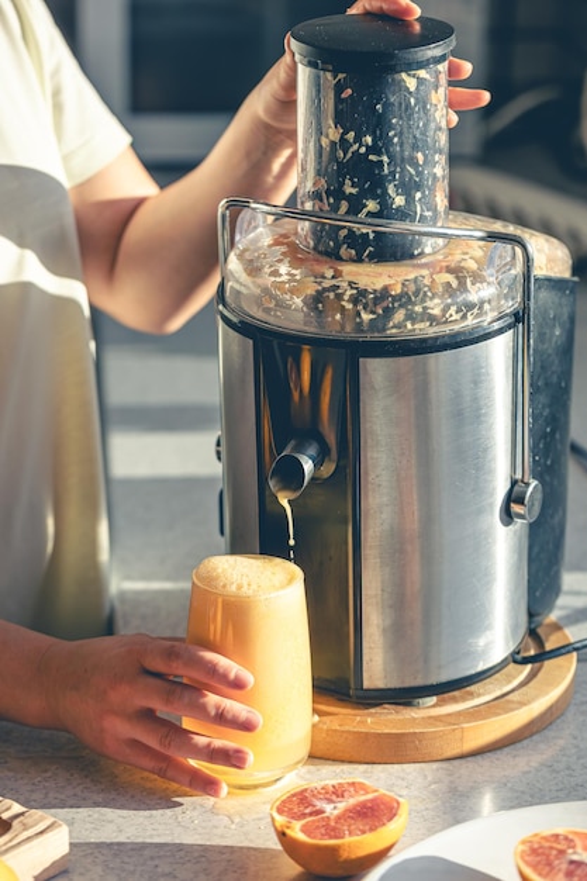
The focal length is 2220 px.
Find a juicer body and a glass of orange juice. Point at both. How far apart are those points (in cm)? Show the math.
Juicer body: at (386, 500), depth ≈ 134.0 cm
Glass of orange juice: at (265, 648), depth ≈ 129.7 cm
Difference across the image ≈ 11.2 cm
Depth difference = 134.0 - 129.7 = 4.3 cm
Straight-line distance = √(difference across the image² + depth difference²) = √(11.2² + 4.3²) = 12.0 cm
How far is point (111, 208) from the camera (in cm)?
170.9
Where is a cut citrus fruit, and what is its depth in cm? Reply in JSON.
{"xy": [338, 825], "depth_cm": 124.5}
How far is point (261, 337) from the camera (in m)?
1.348
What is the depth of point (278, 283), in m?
1.345
